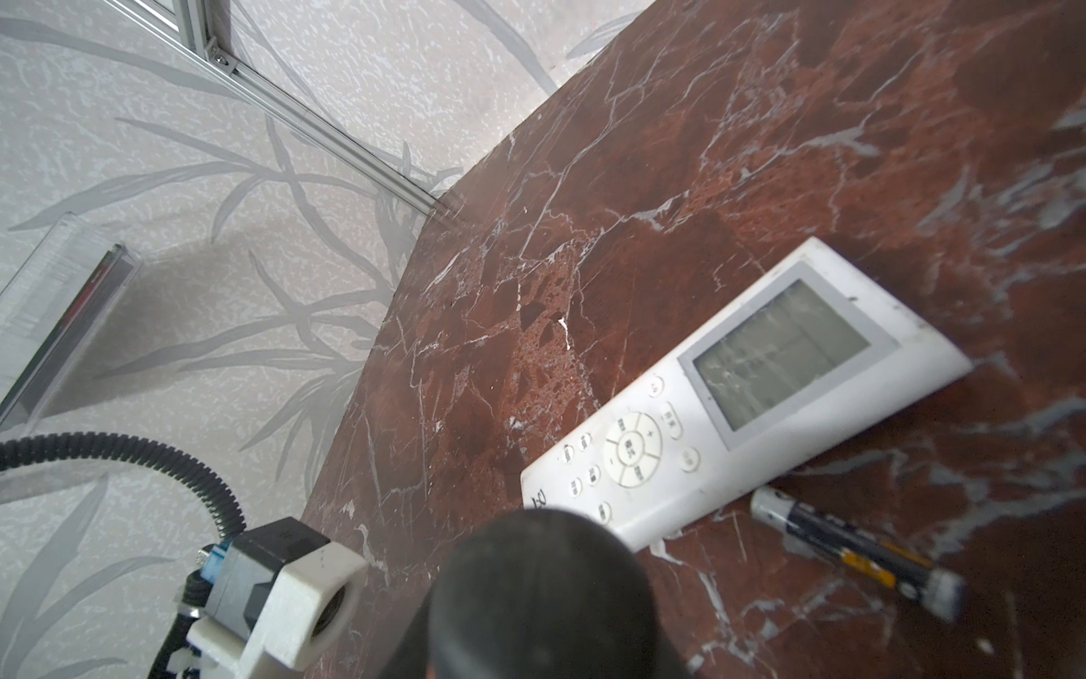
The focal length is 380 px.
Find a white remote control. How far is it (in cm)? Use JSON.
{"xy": [816, 355], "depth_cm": 11.1}
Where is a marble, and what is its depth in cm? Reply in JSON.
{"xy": [880, 125], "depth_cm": 13.8}
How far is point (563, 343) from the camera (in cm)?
23.6
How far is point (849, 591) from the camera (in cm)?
9.9
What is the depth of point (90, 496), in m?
0.522
